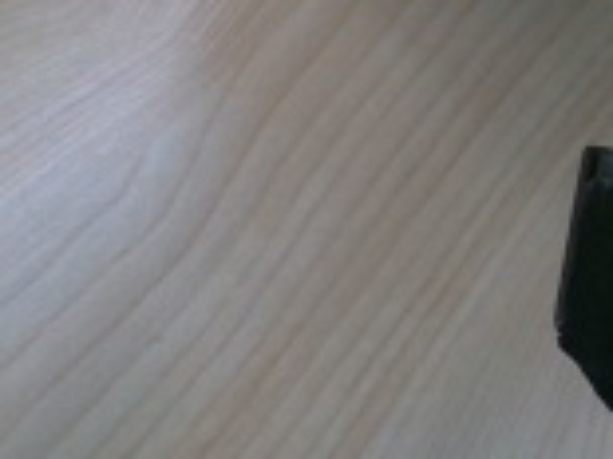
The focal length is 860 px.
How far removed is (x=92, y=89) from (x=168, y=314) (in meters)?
0.055

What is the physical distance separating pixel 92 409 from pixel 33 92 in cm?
7.1

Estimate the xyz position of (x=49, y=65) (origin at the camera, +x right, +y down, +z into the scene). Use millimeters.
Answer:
(-59, -37, 188)

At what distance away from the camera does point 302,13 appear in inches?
8.71

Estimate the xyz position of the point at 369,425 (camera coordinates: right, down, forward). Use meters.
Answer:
(0.012, 0.040, 0.185)

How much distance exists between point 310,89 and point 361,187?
0.028 m

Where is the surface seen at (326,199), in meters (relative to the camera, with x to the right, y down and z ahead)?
(0.004, -0.007, 0.202)

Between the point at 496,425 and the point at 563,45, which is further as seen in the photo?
the point at 563,45

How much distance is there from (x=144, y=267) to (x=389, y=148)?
70 mm

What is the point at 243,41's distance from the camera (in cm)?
21.1

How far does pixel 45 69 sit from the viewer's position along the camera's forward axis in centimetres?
18.8

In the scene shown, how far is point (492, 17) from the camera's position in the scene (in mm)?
244

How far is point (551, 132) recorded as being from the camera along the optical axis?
23.6 centimetres

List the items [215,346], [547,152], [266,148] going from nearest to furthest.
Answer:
1. [215,346]
2. [266,148]
3. [547,152]

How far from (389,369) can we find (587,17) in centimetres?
12.8

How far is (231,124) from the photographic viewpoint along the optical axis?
20.1cm

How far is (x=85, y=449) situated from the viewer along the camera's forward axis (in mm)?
161

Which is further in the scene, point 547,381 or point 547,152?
point 547,152

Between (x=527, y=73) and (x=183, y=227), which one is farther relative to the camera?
(x=527, y=73)

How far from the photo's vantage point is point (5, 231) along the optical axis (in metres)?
0.170

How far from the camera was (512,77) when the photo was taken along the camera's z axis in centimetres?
23.8

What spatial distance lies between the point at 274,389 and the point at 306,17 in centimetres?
9.7

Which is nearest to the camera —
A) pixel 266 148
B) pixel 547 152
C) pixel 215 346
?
pixel 215 346
